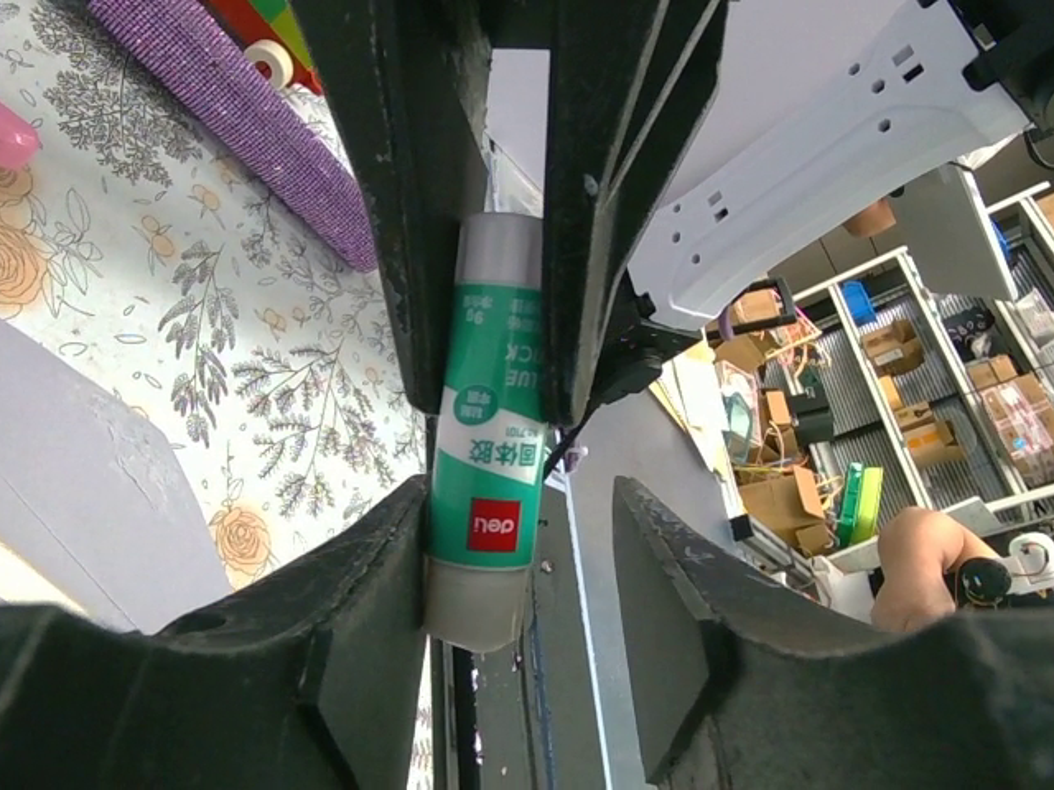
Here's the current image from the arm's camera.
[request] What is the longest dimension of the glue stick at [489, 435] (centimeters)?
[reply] 7.4 centimeters
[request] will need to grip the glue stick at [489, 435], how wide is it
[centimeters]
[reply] 1.8 centimeters
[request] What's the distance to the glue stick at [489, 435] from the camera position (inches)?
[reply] 4.7 inches
